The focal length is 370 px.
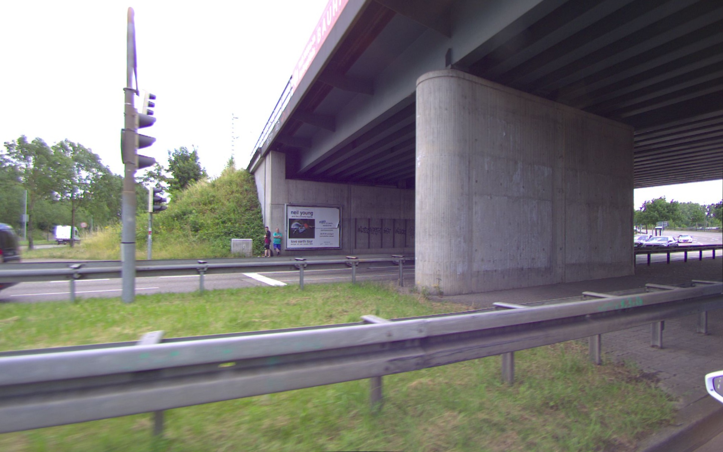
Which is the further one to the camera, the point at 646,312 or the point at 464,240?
the point at 464,240

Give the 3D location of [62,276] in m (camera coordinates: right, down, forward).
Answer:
(-5.17, 0.79, 6.35)

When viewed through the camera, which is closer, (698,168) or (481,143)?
(481,143)

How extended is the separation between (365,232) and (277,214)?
21.0 ft

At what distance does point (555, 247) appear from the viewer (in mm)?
10058

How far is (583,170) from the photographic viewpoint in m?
10.7

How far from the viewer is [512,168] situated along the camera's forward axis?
904 cm

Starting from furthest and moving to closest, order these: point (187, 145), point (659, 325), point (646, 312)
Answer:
point (187, 145), point (659, 325), point (646, 312)

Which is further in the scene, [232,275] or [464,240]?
[232,275]

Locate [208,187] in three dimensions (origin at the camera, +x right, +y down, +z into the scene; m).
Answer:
(-11.68, -2.96, 27.85)

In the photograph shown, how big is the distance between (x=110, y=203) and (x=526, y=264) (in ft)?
215

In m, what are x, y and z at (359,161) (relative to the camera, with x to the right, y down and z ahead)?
(-0.26, -3.78, 21.77)

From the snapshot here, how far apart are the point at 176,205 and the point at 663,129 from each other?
2655 cm

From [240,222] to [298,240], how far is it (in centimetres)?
463

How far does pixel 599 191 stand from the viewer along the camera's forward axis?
36.6 ft

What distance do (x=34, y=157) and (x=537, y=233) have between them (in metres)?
34.6

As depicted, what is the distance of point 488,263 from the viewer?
8622 millimetres

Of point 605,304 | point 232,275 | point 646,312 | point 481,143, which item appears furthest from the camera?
point 232,275

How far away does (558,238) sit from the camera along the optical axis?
10128mm

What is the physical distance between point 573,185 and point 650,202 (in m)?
78.9

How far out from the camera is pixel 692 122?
42.7 ft

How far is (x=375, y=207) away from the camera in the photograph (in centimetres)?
2614

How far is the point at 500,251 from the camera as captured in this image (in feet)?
29.0
